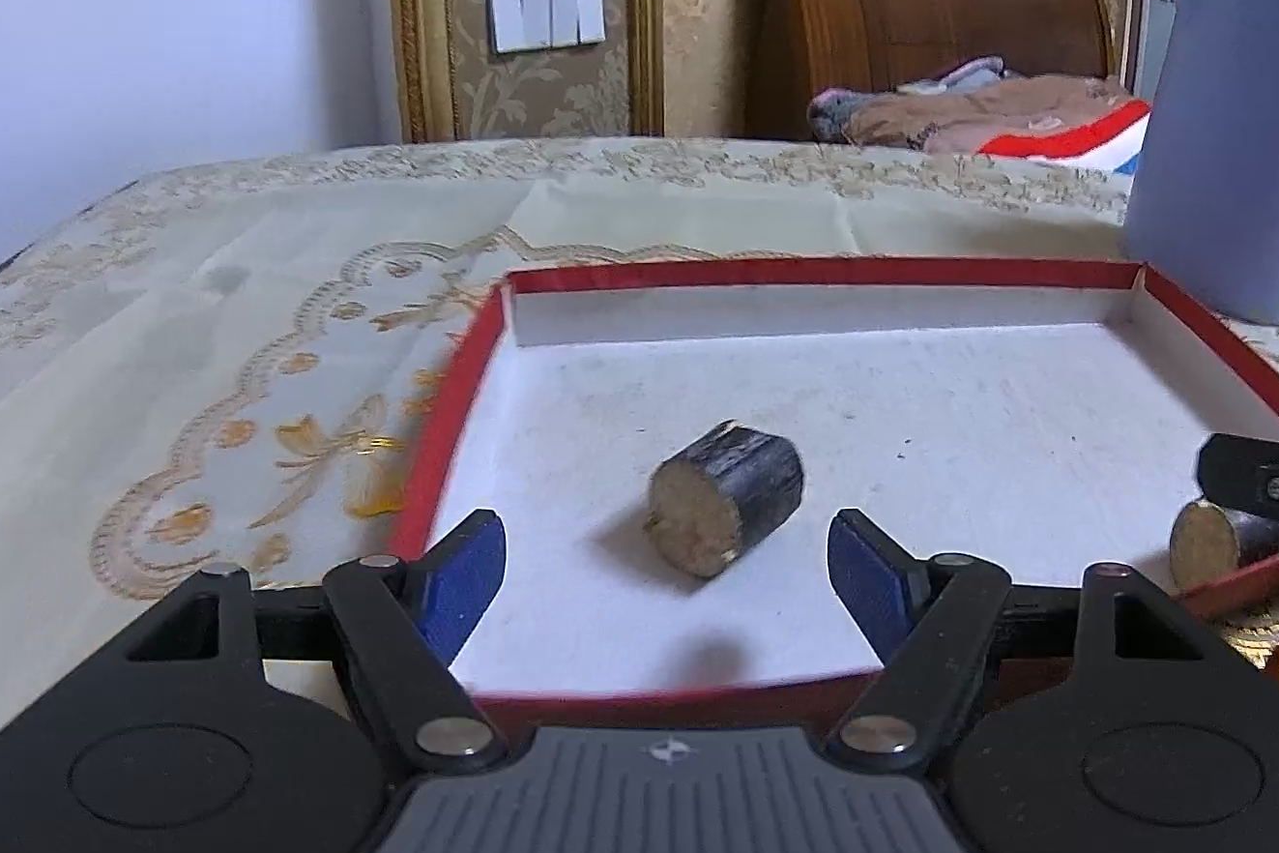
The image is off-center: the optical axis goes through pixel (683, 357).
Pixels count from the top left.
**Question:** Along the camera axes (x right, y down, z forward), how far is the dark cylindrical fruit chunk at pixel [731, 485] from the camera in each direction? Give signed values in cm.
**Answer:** (1.7, 3.6, 18.7)

